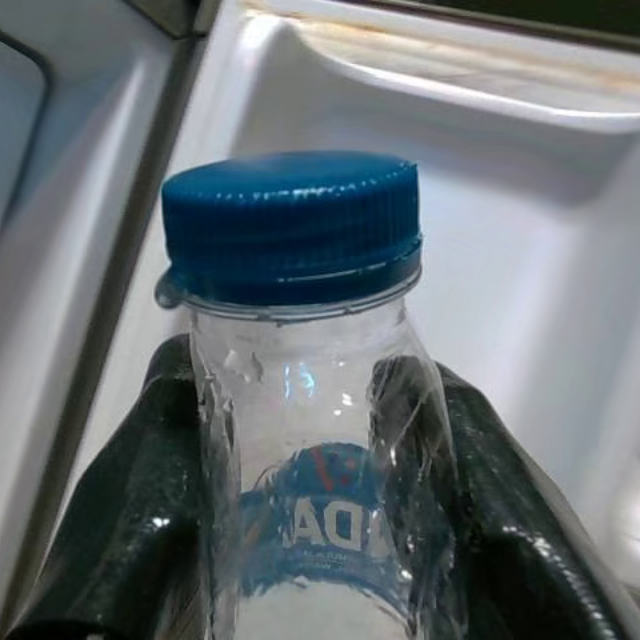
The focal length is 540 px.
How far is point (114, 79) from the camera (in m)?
0.291
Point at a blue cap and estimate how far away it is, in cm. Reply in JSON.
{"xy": [300, 227], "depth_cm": 5.8}
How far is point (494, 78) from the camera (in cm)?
21.0
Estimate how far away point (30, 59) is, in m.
0.324
